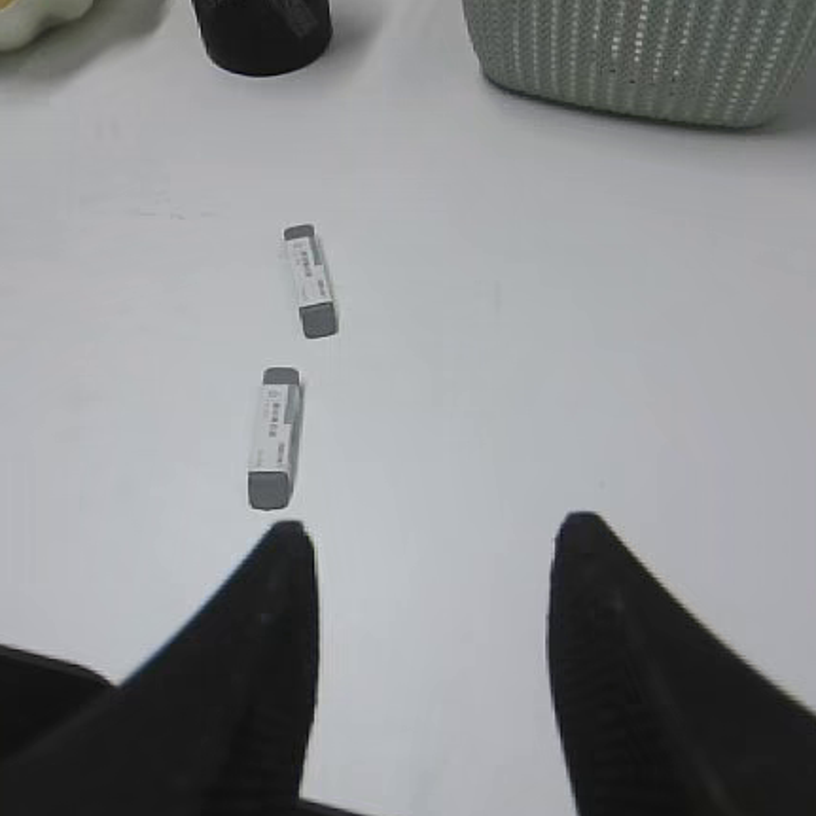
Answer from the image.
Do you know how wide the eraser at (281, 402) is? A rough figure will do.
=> 2 centimeters
